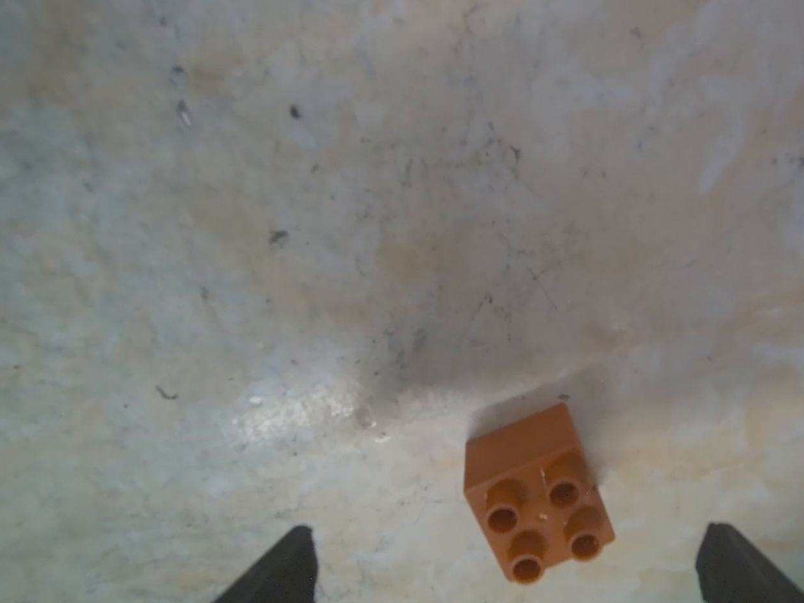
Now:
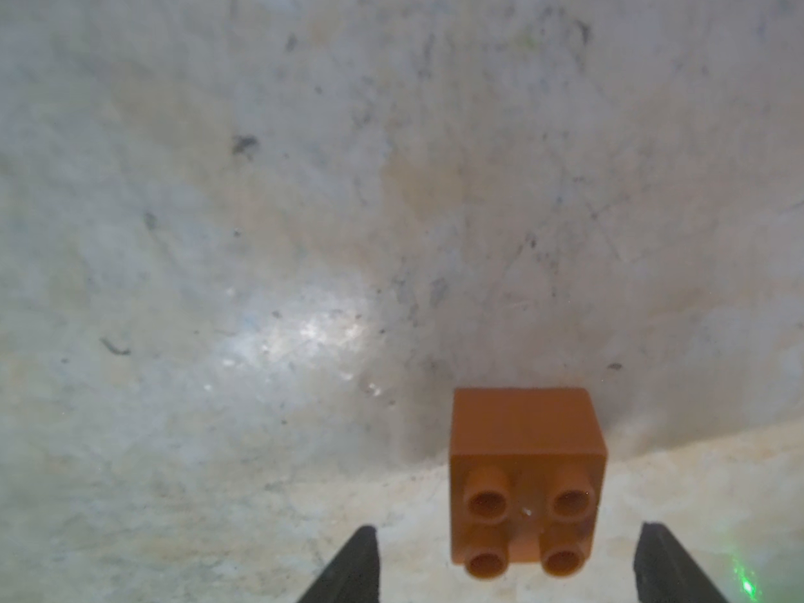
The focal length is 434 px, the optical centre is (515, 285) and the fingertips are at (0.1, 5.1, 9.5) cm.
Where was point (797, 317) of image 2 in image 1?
[704, 351]
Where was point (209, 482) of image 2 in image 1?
[229, 512]
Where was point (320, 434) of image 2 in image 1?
[324, 464]
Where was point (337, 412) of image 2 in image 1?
[339, 443]
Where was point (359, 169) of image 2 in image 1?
[360, 250]
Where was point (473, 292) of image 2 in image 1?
[446, 339]
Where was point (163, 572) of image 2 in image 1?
out of view
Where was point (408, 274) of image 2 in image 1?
[396, 326]
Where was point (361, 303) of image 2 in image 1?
[359, 351]
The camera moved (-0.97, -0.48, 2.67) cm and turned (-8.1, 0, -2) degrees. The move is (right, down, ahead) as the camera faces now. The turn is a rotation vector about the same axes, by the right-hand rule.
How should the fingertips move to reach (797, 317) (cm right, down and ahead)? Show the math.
In image 1: (704, 351)
Lens distortion: small
Corrected for the turn = (704, 351) rotated by (8.1, 0, 2) degrees = (700, 296)
Disparity in x = 700 - 797 = -97 px
Pixels from centre = 700 - 515 = 185 px
Depth = (focal length * move right - pixels from centre * move ahead) / disparity = (434 * (-0.97) - 185 * 2.67) / (-97) = (-420.98 - 493.95) / (-97) = -914.93 / (-97) = 9.4 cm
Right of the camera = (x - centre x) * depth / focal length = (797 - 515) * 9.4 / 434 = 6.1 cm
Down from the camera = (y - centre y) * depth / focal length = (317 - 285) * 9.4 / 434 = 0.7 cm
From the fingertips = (right, down, depth) - fingertips = (6.1, 0.7, 9.4) - (0.1, 5.1, 9.5) = (6.0, -4.4, -0.1) cm
Between the fingers? no
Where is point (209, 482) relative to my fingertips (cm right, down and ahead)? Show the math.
In image 1: (229, 512)
Lens distortion: small, but non-square pixels can throw off triangulation
Depth ≈ 10.5 cm
Right of the camera ≈ -7.4 cm
Down from the camera ≈ 4.4 cm
From the fingertips = (right, down, depth) - fingertips = (-7.4, 4.4, 10.5) - (0.1, 5.1, 9.5) = (-7.5, -0.7, 1.0) cm
Between the fingers? no
